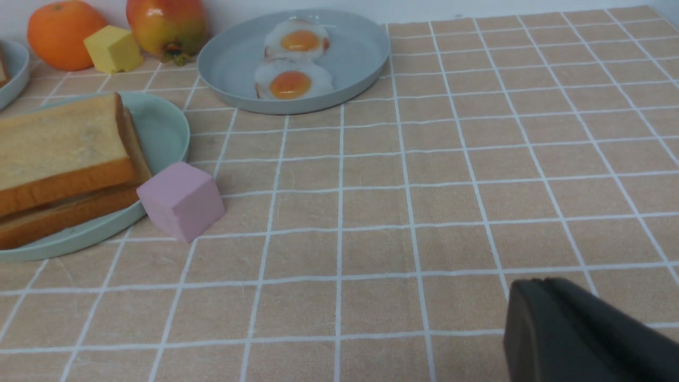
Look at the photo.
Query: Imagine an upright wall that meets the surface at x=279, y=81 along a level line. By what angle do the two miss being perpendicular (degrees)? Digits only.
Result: 15
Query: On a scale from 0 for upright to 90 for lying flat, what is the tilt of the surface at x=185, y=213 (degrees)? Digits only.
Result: 1
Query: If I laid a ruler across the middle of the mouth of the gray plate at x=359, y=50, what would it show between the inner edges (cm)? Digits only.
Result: 17.9
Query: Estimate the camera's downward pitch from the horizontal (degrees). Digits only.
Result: 42
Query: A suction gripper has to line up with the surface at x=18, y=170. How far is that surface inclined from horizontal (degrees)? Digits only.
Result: 5
